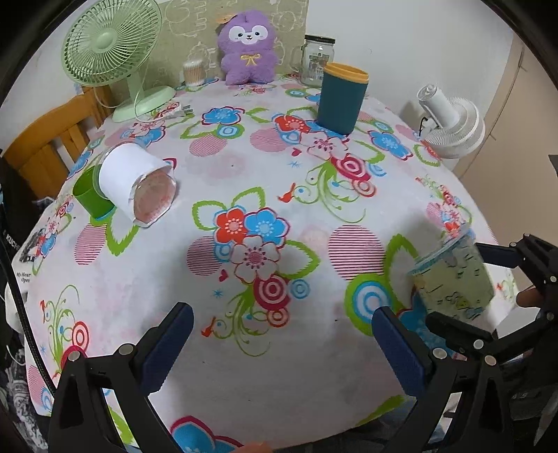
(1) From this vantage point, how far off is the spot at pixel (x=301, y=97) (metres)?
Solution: Roughly 0.373 m from the viewpoint.
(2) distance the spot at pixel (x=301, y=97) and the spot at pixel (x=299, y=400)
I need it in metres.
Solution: Roughly 0.488 m in a straight line.
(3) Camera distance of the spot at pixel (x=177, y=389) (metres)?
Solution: I'd say 0.119 m.
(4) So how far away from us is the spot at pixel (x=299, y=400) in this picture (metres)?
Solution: 0.123 m from the camera.
